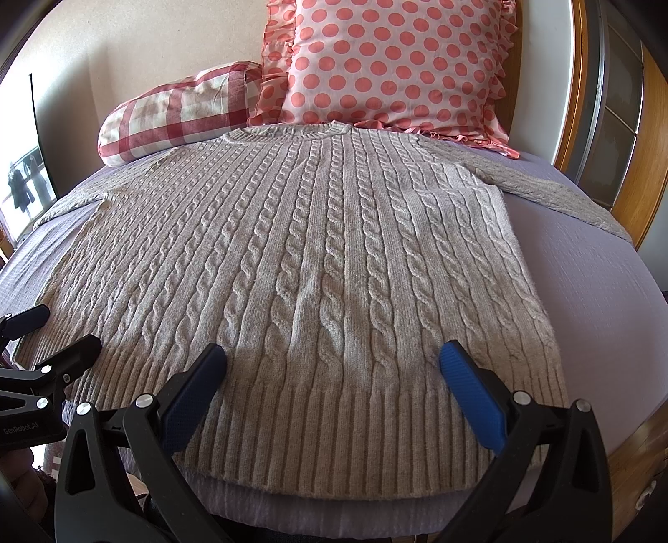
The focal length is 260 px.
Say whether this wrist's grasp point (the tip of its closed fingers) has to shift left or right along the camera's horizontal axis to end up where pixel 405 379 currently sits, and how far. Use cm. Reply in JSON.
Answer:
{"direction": "right", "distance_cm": 3.1}

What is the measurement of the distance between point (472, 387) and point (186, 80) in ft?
2.128

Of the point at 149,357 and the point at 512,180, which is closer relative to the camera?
the point at 149,357

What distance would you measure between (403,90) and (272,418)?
493mm

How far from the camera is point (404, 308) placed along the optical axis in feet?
0.436

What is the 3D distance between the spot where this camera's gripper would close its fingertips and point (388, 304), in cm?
3.4

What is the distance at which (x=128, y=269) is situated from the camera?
0.514 feet

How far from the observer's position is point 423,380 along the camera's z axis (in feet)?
0.343

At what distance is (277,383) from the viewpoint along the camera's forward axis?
10.5 centimetres

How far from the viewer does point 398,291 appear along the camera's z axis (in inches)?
5.56

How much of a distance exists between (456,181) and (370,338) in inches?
8.02

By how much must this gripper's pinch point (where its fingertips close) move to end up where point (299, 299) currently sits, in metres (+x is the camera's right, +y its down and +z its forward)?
(-0.019, -0.022, 0.008)

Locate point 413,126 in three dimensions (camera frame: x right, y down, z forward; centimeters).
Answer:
(15.4, -28.0, 42.4)

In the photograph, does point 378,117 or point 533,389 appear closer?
point 533,389

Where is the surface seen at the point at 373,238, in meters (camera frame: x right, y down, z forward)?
(0.027, -0.023, 0.176)

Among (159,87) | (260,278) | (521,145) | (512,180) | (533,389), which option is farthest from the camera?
(521,145)

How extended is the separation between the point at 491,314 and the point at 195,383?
151 mm

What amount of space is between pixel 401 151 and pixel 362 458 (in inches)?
13.37

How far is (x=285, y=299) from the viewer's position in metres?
0.137

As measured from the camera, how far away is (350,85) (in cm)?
36.0

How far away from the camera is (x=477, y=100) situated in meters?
0.377

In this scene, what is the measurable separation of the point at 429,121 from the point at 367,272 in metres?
0.413

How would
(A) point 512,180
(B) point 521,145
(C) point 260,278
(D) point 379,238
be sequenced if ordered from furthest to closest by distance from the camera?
(B) point 521,145 > (A) point 512,180 > (D) point 379,238 > (C) point 260,278

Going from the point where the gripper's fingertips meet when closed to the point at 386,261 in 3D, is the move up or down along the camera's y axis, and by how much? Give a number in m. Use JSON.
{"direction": "up", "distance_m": 0.043}

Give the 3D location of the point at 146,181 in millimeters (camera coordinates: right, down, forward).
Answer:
(-272, -132, 285)

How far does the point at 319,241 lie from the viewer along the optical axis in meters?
0.173

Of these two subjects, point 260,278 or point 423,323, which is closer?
point 423,323
